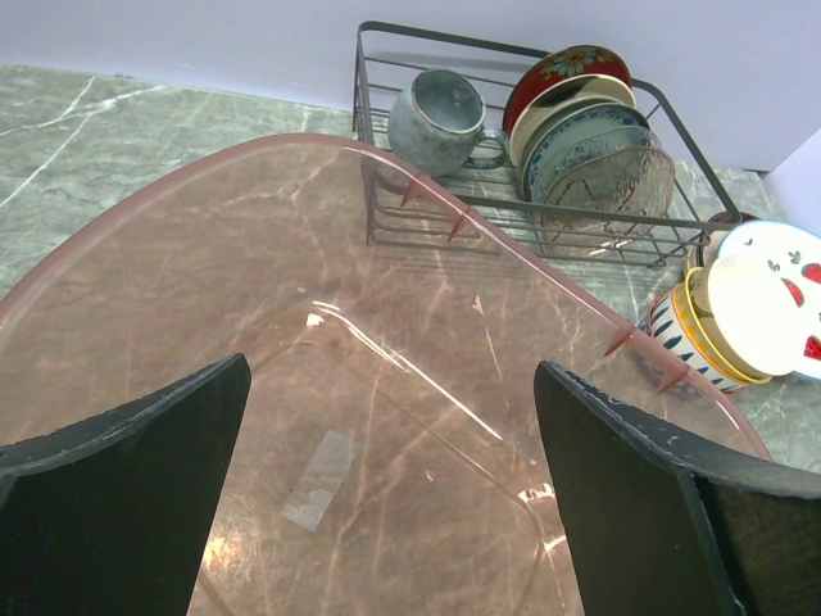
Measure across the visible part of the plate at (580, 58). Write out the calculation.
Real size ≈ 13.3 cm
Edges: (505, 104), (619, 58)
Size in the image = √((619 − 505)² + (104 − 58)²) = 123 px
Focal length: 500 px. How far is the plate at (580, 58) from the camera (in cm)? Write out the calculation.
Distance from the camera = focal length × real size ÷ size in the image = 500 × 13.3 ÷ 123 = 54.1 cm
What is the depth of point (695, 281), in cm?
45.4
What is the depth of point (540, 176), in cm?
54.9
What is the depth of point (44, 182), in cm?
44.7
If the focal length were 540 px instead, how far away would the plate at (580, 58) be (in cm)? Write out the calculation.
Distance from the camera = focal length × real size ÷ size in the image = 540 × 13.3 ÷ 123 = 58.4 cm
